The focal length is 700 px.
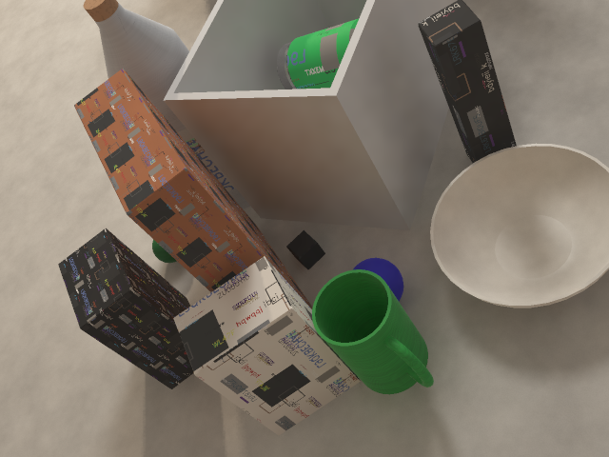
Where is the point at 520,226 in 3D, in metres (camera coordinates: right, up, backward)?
(0.220, 0.002, -0.708)

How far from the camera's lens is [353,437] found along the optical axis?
2.178 feet

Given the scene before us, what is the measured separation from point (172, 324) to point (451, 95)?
361 mm

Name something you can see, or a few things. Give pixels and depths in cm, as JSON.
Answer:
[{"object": "box", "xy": [468, 79], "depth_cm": 65.6}]

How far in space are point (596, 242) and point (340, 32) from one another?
13.38 inches

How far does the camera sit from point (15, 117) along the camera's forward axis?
4.125 ft

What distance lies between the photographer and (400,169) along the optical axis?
2.399 feet

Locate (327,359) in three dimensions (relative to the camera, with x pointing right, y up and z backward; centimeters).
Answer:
(2.1, -12.1, -64.2)

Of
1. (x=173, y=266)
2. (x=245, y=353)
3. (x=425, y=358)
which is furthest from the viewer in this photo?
(x=173, y=266)

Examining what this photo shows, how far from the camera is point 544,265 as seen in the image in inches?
26.55

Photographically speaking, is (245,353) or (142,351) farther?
(142,351)

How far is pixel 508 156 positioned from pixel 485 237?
8.6cm

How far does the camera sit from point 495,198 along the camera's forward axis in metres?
0.725

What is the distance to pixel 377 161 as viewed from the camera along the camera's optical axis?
683 millimetres

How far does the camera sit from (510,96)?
81.1 cm

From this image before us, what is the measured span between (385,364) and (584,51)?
0.447 m

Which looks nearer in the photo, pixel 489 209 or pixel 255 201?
pixel 489 209

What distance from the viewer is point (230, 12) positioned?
0.774 m
